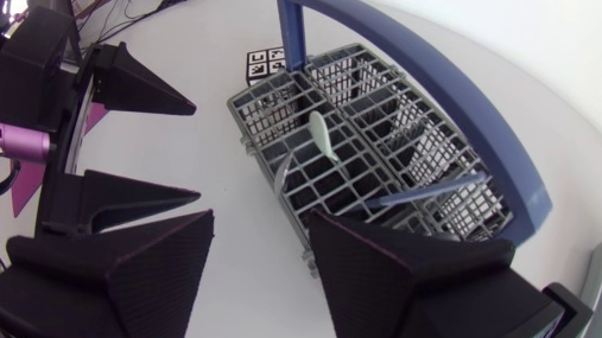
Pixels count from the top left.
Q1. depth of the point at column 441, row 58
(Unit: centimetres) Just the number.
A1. 9.2

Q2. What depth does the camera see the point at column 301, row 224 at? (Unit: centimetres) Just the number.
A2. 16.8

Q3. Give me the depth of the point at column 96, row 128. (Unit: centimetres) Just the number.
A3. 40.4

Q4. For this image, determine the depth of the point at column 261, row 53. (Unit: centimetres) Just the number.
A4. 34.8

